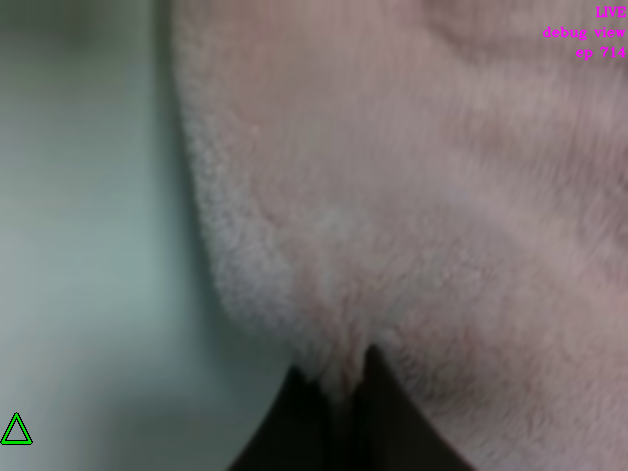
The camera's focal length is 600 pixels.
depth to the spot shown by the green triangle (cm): 17.1
